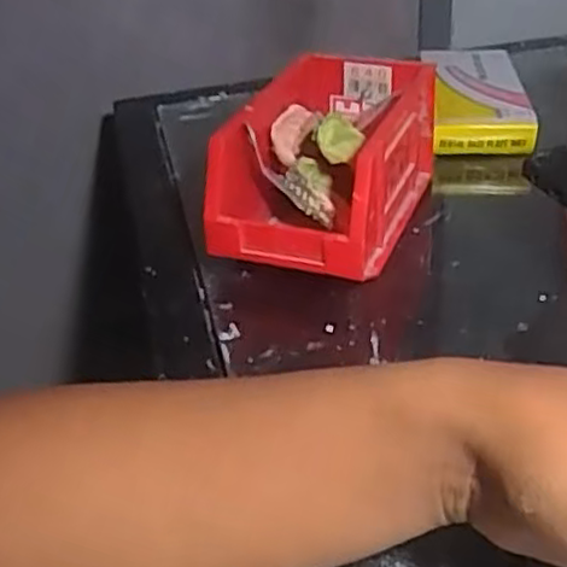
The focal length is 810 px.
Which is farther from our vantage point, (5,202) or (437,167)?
(5,202)

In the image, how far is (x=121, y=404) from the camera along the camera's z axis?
1.069 ft

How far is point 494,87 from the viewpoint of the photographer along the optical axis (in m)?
0.646

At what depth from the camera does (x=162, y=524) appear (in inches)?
11.91

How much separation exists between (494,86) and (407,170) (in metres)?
0.168

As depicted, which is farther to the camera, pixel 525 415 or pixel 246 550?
pixel 246 550

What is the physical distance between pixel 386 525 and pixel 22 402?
15.8cm

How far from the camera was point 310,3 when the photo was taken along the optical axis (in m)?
0.759

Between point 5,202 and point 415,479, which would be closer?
point 415,479

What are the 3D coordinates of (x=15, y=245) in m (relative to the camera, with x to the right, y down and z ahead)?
(-0.264, -0.038, 0.812)

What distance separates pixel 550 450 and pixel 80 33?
29.01 inches

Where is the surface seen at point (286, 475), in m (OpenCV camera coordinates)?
(0.001, 0.068, 0.291)

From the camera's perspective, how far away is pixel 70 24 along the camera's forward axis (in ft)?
2.750

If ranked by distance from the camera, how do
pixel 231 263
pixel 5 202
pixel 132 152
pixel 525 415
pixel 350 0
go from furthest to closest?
pixel 350 0 > pixel 5 202 > pixel 132 152 > pixel 231 263 > pixel 525 415

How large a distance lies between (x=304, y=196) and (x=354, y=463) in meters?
0.244

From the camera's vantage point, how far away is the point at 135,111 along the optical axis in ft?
2.437

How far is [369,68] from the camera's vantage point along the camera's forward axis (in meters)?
0.553

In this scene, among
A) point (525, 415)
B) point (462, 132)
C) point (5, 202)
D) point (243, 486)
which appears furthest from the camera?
point (5, 202)

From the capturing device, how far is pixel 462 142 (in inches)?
23.69

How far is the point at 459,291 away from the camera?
1.596ft

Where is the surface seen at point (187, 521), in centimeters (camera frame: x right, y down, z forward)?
(-3.5, 8.7, 30.1)

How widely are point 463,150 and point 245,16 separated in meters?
0.315

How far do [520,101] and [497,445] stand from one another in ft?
1.391
